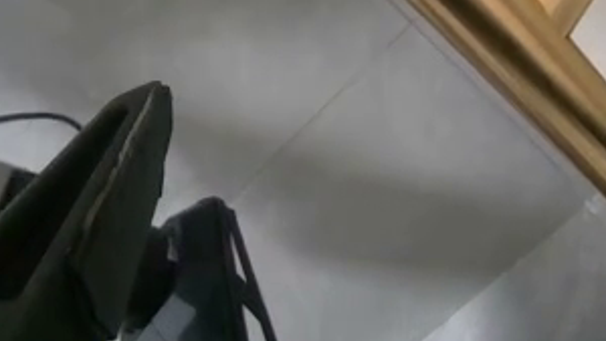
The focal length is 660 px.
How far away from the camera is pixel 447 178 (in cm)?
79.3

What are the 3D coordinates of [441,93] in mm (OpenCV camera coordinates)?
(155, -86, 721)

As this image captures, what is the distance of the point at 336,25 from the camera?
656mm

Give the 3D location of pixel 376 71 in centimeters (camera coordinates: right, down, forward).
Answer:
(7.9, -10.6, 69.5)

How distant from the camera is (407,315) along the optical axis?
93.9cm

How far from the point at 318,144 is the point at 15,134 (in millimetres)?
311

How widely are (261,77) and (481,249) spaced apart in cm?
39.4

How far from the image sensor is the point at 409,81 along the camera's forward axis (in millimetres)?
706

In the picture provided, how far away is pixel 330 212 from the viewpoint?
0.807 meters

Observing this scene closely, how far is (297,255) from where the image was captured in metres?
0.842

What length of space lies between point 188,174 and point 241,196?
6.7 cm

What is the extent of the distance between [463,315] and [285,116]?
1.387 feet

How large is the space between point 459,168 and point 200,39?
1.129 ft

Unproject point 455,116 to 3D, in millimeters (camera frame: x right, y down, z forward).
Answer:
(175, -63, 740)

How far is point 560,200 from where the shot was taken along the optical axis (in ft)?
2.731

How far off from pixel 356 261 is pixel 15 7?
490 millimetres

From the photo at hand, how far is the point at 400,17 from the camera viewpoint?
2.169 ft

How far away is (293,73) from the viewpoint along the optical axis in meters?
0.686
